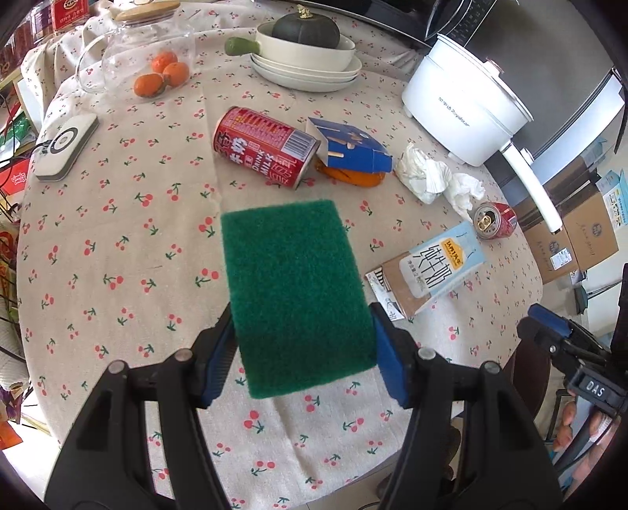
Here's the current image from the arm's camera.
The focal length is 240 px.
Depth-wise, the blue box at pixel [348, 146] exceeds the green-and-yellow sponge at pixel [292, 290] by 0.098 meters.
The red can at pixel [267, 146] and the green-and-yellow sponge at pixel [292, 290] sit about 0.126 meters from each other.
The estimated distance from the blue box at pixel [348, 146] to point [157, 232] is 0.175 meters.
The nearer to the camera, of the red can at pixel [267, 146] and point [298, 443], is point [298, 443].
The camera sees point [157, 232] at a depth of 0.164 meters.
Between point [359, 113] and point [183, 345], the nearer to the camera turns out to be point [183, 345].
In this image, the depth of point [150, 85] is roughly 0.201 meters.
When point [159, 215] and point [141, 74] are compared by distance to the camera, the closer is point [159, 215].
